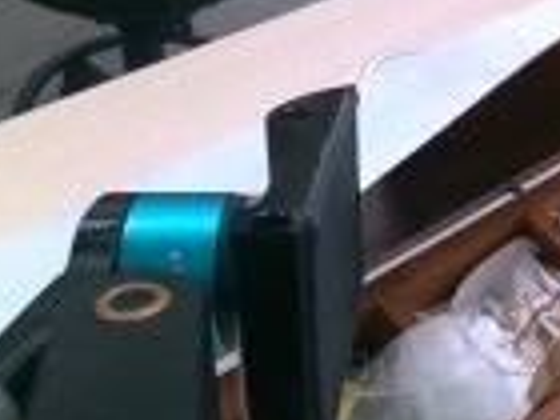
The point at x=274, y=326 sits 8.6 centimetres from the camera.
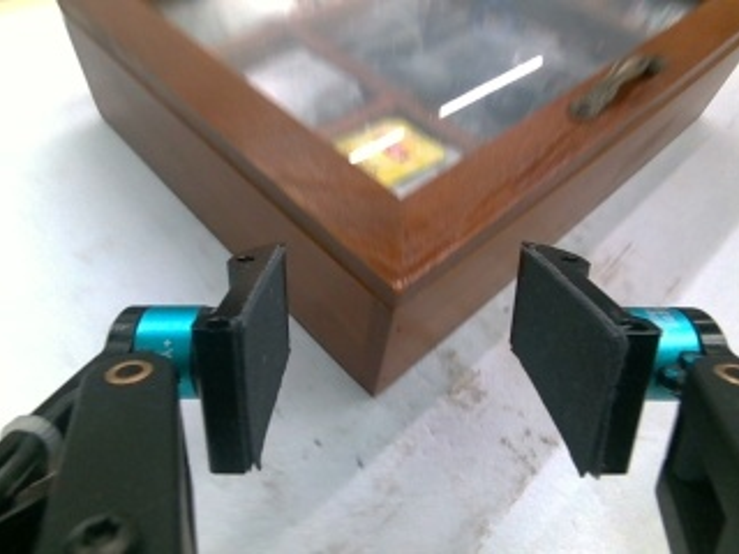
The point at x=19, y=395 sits 15.4 centimetres from the camera.
